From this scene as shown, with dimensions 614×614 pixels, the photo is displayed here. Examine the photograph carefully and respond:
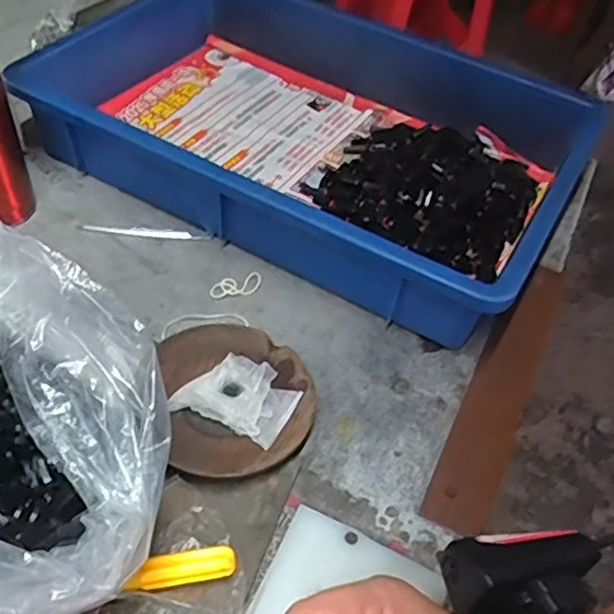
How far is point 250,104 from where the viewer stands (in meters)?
0.651

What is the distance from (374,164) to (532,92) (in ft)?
0.537

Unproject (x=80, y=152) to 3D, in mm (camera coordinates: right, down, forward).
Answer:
(-189, -128, 538)

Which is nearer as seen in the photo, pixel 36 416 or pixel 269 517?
pixel 36 416

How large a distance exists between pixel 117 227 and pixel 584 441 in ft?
3.350

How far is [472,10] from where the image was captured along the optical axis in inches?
84.58

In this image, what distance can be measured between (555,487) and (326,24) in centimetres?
87.8

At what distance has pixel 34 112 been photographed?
21.33 inches

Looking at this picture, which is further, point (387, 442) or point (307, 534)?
point (387, 442)

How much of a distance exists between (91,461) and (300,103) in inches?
18.39

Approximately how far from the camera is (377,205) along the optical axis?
1.786 ft

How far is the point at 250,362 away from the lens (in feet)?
1.429

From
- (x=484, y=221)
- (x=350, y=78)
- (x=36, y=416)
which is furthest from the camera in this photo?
(x=350, y=78)

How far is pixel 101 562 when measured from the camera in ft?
0.833

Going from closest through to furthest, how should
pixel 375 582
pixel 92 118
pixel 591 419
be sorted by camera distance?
pixel 375 582 < pixel 92 118 < pixel 591 419

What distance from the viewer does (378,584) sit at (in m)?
0.246

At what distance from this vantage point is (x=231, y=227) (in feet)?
1.633

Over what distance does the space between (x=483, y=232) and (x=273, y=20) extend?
0.344 metres

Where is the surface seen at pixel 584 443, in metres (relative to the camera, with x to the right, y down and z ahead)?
(0.522, 0.258, 1.214)

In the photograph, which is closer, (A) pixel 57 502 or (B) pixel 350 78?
(A) pixel 57 502

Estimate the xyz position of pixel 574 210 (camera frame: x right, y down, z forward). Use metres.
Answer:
(0.242, -0.087, 0.600)

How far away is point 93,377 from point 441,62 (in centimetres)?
47.2

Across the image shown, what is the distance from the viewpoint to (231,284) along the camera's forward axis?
0.495 metres
